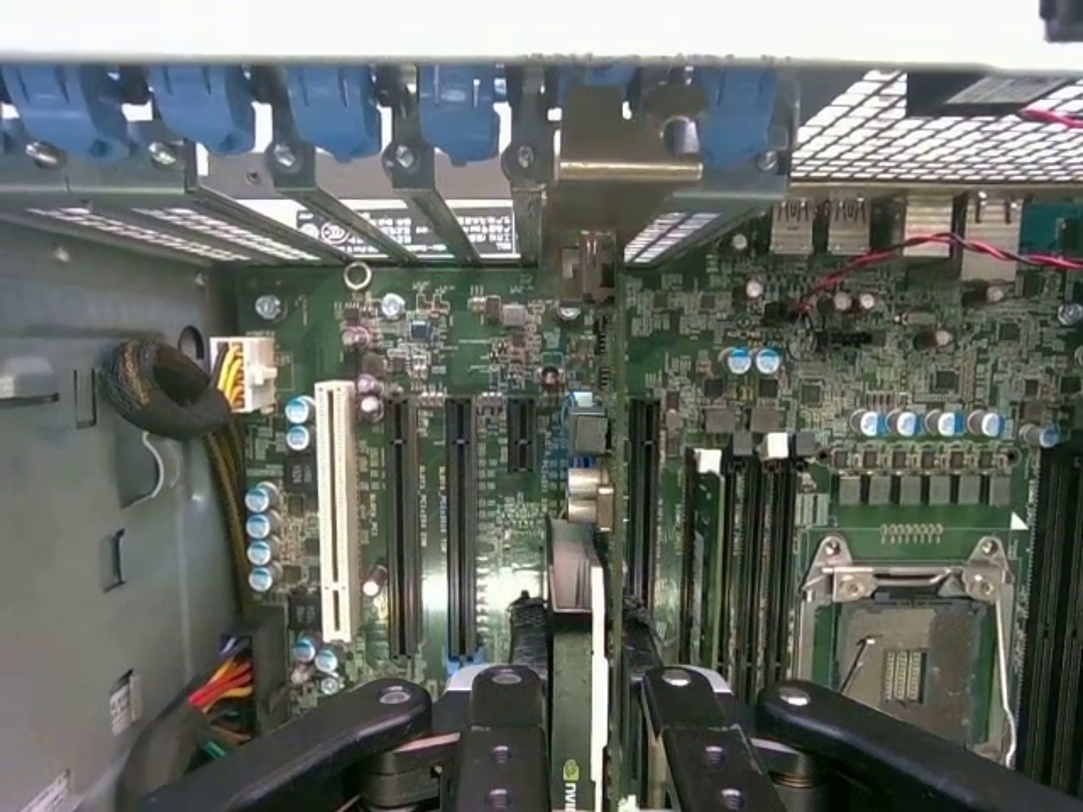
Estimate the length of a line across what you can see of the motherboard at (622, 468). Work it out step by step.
Physical size ≈ 27.4 cm
Endpoints: (247, 442), (1038, 497)
Size in pixels = √((1038 - 247)² + (497 - 442)²) = 793 px
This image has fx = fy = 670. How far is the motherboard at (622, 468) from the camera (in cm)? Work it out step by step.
Distance from the camera = focal length · physical size / size in pixels = 670 · 27.4 / 793 = 23.2 cm
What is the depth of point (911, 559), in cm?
23.2
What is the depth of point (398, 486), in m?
0.226
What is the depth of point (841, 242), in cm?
20.6
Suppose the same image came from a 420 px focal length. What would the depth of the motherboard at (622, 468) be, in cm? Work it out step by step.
Distance from the camera = focal length · physical size / size in pixels = 420 · 27.4 / 793 = 14.5 cm
